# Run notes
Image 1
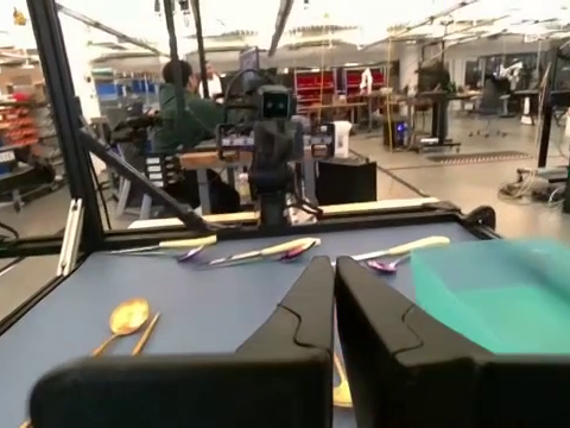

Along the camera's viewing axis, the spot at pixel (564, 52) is 333 cm out.
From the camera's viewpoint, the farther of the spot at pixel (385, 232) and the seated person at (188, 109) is the seated person at (188, 109).
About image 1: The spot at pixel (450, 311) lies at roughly 39 cm from the camera.
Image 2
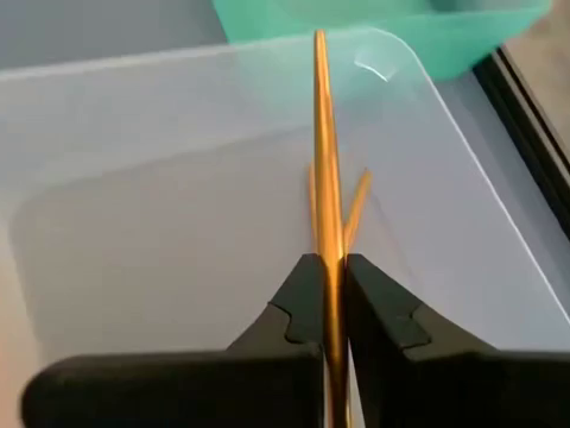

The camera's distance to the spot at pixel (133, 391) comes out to 4 cm.
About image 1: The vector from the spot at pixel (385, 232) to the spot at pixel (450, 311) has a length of 35 cm.
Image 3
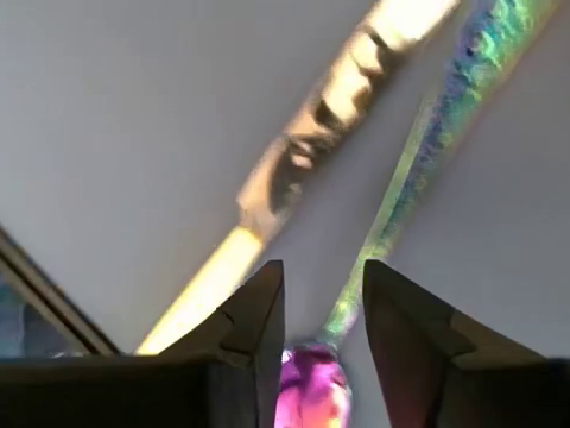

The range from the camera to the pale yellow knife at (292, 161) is 14 cm.
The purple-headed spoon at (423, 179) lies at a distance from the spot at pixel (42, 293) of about 21 cm.
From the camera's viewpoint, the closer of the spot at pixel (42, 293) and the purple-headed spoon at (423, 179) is the purple-headed spoon at (423, 179).
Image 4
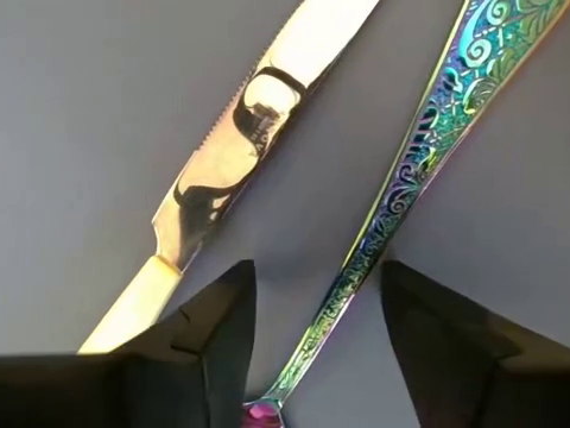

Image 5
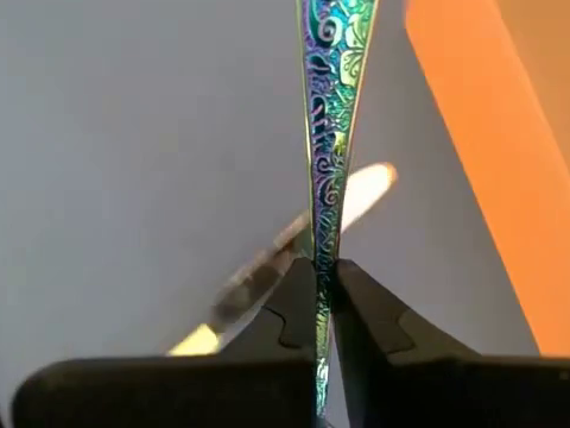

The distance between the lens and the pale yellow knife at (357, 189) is 18 cm.
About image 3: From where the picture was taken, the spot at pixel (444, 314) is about 7 cm away.
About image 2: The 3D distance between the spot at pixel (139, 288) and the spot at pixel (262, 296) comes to 5 cm.
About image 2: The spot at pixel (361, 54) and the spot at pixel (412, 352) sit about 16 cm from each other.
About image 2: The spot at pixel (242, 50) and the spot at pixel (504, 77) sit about 20 cm from each other.
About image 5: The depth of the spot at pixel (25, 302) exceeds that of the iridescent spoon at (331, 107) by 11 cm.
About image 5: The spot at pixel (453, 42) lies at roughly 17 cm from the camera.
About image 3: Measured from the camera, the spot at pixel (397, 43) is 11 cm away.
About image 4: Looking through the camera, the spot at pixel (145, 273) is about 11 cm away.
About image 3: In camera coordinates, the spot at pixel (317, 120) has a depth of 13 cm.
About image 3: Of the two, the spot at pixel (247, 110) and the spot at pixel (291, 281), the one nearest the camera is the spot at pixel (247, 110).
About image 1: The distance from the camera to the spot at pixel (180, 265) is 67 cm.
